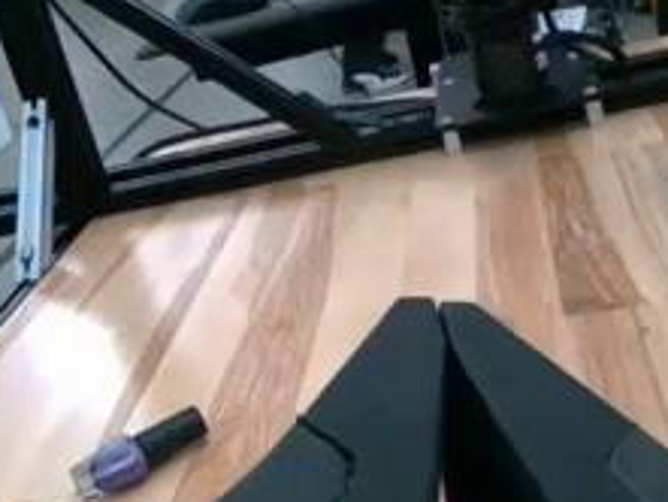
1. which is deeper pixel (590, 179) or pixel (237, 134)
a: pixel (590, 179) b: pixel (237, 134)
b
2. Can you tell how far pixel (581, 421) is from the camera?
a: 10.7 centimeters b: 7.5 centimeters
b
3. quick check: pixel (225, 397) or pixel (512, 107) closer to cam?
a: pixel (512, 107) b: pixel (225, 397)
b
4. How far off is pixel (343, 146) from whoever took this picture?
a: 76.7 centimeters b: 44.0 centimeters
a
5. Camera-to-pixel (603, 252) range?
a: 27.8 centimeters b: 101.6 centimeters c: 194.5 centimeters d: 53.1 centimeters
d
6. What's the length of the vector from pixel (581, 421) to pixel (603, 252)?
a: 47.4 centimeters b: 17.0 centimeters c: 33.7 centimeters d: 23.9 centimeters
a
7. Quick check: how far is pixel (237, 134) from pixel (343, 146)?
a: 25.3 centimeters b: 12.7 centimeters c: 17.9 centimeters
b
